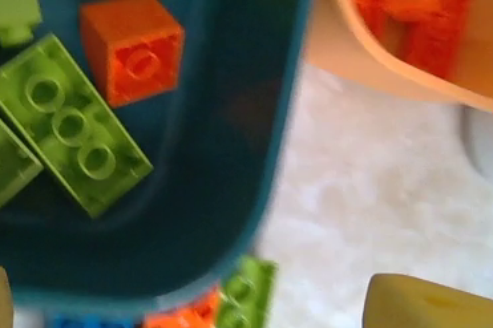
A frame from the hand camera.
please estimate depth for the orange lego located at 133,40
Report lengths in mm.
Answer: 200 mm
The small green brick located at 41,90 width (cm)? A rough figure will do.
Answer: 3 cm
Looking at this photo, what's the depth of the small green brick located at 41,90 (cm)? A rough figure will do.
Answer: 20 cm
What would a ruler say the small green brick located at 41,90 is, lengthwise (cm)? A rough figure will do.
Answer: 7 cm
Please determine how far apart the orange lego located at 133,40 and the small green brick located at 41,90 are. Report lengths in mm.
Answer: 39 mm
